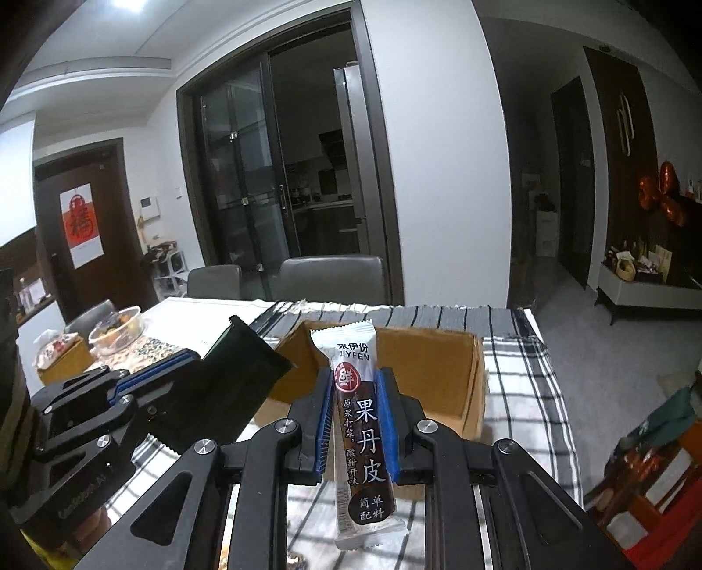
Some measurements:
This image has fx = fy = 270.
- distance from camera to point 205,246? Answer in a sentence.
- It's 1.910 m away.
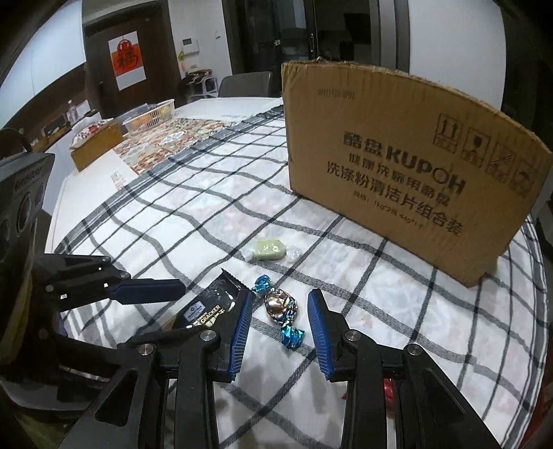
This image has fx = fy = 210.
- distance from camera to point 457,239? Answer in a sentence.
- It's 0.130 m away.
